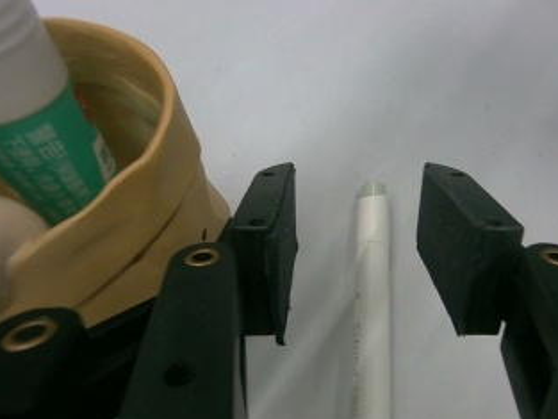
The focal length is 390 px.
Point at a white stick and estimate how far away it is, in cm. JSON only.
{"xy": [371, 391], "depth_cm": 12.2}
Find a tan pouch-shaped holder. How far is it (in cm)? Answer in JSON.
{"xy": [91, 268], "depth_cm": 7.7}
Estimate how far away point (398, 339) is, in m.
0.138
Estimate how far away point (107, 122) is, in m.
0.119
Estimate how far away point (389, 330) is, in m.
0.132
